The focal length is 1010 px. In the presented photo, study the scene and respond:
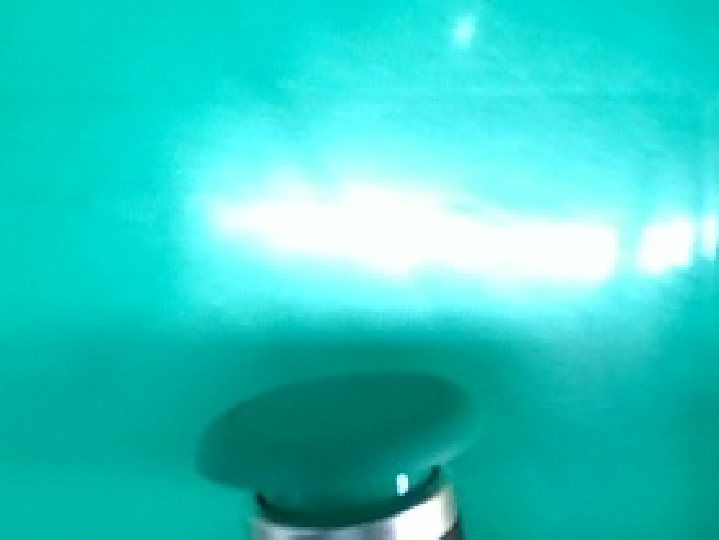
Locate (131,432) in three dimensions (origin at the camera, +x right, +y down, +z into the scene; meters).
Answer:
(-0.050, 0.036, 0.226)

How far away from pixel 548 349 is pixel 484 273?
22 mm

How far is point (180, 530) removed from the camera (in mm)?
224

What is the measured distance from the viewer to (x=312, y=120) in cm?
22.6

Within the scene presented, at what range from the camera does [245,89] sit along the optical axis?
227 millimetres

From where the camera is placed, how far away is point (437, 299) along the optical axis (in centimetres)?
22.2

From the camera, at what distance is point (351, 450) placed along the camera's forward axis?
14.2 centimetres

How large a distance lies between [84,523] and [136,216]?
6.9cm

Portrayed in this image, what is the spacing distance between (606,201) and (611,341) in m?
0.031

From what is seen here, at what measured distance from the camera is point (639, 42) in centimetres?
22.1

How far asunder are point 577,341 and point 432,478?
0.291 feet

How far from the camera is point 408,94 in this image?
0.736 feet

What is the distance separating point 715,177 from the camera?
218 mm

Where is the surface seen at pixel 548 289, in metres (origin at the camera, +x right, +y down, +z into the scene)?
(0.042, 0.004, 0.220)

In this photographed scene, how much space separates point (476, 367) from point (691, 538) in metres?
0.062

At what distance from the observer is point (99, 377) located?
22.7 centimetres

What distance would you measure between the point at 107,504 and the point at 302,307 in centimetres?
6.1

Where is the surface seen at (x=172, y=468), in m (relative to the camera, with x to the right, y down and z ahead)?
(-0.041, 0.044, 0.225)
